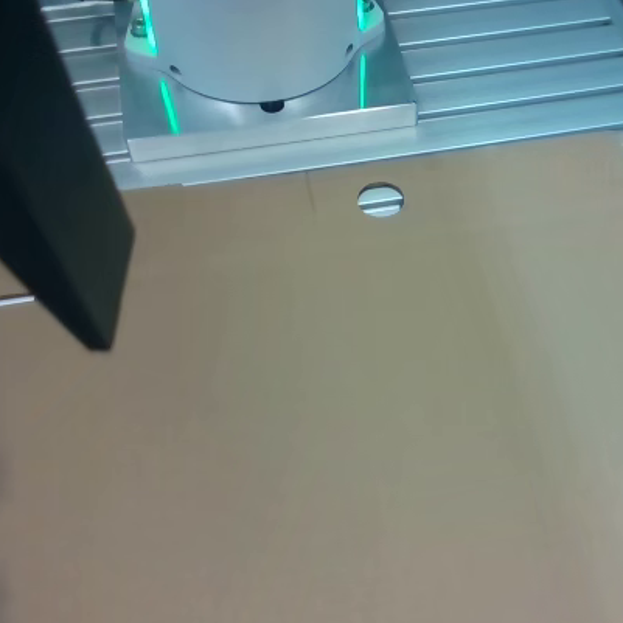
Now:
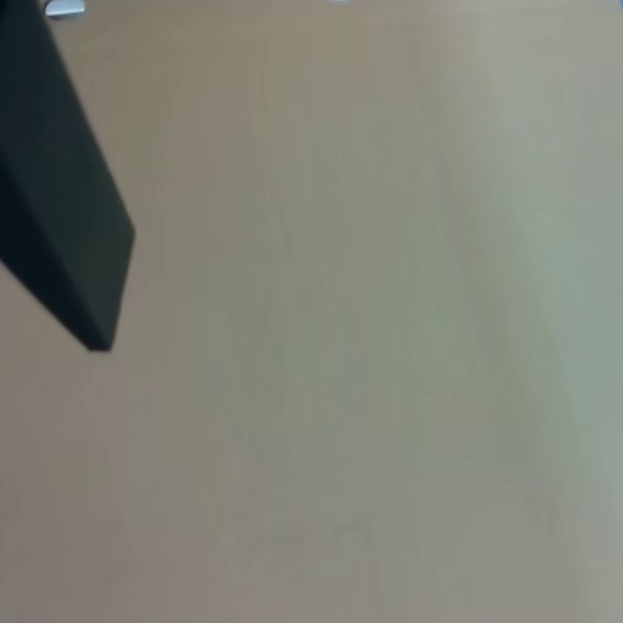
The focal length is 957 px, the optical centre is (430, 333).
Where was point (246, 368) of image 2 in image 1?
[300, 611]
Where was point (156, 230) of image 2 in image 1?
[204, 460]
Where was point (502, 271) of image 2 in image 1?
[565, 489]
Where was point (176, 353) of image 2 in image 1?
[226, 596]
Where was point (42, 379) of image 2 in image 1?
out of view
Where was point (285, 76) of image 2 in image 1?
[331, 294]
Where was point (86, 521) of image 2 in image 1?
out of view
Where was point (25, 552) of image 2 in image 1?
out of view
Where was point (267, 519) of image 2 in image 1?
out of view
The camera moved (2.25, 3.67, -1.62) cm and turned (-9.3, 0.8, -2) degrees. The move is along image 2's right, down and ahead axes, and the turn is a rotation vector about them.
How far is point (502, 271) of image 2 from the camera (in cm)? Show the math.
Match in image 1: (565, 489)
Lens distortion: small
Without the rotation = (565, 489) rotated by (9.3, -0.8, 2) degrees = (547, 336)
Shift in y = 336 - 271 = 65 px
Pixels from centre = 336 - 333 = 3 px
Depth = (focal length * move down - pixels from centre * move ahead) / shift = (957 * 3.67 - 3 * (-1.62)) / 65 = (3512.19 - (-4.86)) / 65 = 3517.05 / 65 = 54.1 cm
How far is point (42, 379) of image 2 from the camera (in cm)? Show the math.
Match in image 1: out of view, so can't triangulate
Depth: about 48.9 cm
